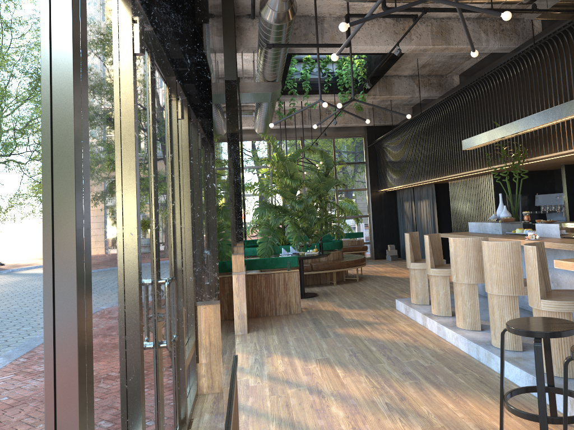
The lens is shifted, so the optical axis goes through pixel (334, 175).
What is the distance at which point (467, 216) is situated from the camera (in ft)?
33.4

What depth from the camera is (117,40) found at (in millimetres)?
1519

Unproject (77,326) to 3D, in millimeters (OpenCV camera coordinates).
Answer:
(-709, 418, 1372)

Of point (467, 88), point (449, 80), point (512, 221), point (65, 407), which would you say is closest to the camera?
point (65, 407)

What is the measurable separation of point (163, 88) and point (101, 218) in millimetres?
432

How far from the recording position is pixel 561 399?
3.41m

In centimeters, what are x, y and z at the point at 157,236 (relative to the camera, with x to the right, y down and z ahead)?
(-53, 18, 149)

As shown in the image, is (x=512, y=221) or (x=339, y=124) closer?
(x=512, y=221)

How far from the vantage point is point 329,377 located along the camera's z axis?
4.44 meters

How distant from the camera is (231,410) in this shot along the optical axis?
1.77 metres

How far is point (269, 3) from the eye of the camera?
510 cm

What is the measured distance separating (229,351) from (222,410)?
1.48 ft

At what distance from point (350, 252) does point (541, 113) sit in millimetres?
9328

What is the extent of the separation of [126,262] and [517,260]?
146 inches

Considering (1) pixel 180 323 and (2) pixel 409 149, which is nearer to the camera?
(1) pixel 180 323

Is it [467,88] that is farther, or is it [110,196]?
[467,88]

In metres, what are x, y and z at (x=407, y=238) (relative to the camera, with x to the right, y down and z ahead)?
(1.01, 0.88, 6.92)

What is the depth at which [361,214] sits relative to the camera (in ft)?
49.5

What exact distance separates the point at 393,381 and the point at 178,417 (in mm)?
3129

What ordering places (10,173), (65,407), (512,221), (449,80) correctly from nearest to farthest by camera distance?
1. (10,173)
2. (65,407)
3. (512,221)
4. (449,80)

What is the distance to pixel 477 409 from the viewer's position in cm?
356

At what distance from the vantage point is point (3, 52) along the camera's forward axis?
1138 mm

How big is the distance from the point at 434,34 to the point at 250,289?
4.84 m
